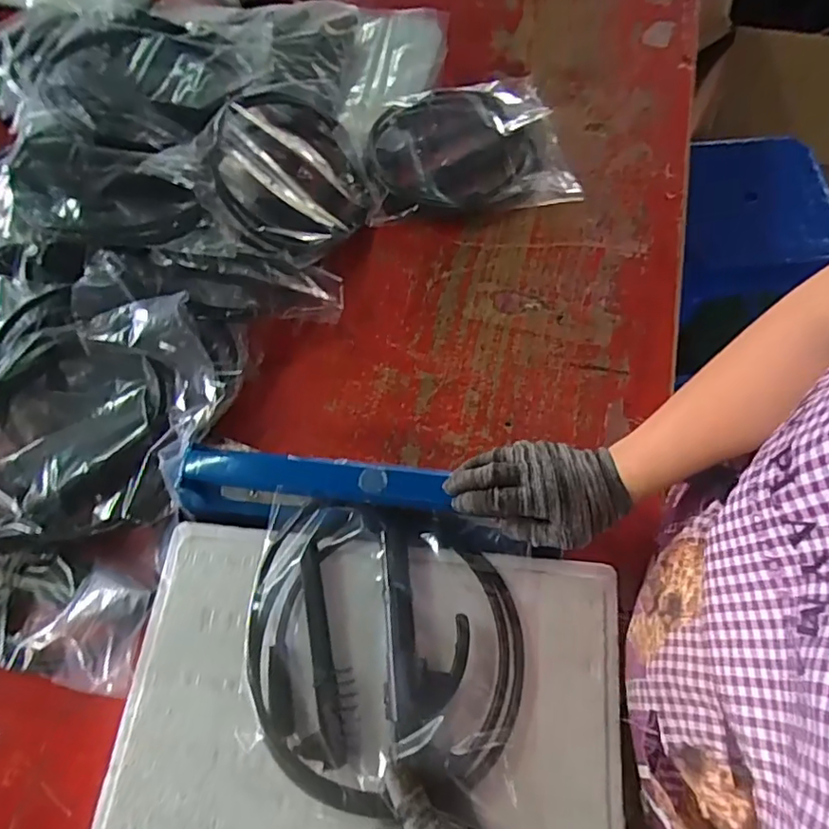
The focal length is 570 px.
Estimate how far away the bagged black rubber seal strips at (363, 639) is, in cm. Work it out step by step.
Opposite edges: (388, 506), (390, 819)
Actual size: about 27.3 cm
Size in pixels = sqrt((390 - 388)^2 + (819 - 506)^2) = 313 px
Depth = focal length * actual size / size in pixels = 570 * 27.3 / 313 = 49.7 cm
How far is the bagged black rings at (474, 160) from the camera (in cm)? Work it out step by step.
Opposite edges: (365, 166), (558, 139)
Actual size: about 26.9 cm
Size in pixels = sqrt((558 - 365)^2 + (166 - 139)^2) = 195 px
Depth = focal length * actual size / size in pixels = 570 * 26.9 / 195 = 78.6 cm
